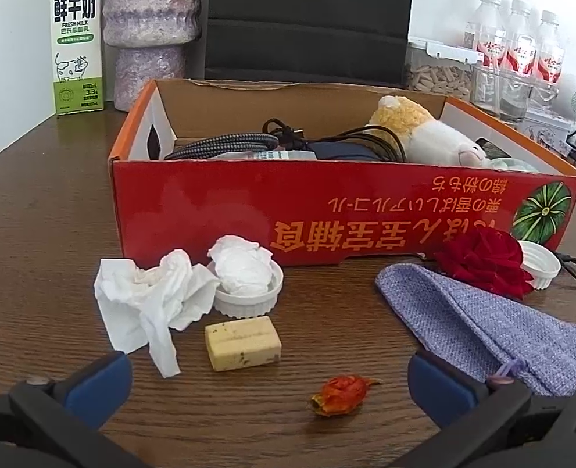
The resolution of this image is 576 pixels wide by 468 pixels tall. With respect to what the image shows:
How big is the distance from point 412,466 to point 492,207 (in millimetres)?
241

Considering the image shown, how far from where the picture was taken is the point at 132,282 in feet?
0.71

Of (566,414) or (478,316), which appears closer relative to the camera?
(566,414)

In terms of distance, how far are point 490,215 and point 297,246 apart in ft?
0.44

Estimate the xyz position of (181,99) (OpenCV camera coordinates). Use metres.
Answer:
(-0.105, -0.136, 0.411)

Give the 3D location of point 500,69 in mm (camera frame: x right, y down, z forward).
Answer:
(335, -259, 588)

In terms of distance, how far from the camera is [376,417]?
0.567 feet

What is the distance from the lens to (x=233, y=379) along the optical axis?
0.610 feet

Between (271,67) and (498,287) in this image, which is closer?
(498,287)

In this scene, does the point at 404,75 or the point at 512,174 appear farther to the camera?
the point at 404,75

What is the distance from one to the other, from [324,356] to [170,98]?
314 millimetres

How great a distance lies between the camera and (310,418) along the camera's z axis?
17.1cm

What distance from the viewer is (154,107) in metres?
0.36

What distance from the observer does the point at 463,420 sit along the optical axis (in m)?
0.07

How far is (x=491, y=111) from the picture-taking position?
531 mm

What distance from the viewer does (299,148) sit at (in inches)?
12.59

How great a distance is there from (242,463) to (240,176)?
139 mm

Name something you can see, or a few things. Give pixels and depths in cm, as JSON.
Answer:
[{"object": "yellow block", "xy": [243, 344], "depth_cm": 18.9}, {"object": "red cardboard box", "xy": [333, 213], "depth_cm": 24.6}, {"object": "purple cloth pouch", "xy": [507, 329], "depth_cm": 19.0}, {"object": "orange dried pod", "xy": [342, 396], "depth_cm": 16.5}, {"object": "plush toy", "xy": [426, 132], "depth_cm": 35.4}, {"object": "tissue ball", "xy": [246, 289], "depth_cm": 21.3}]
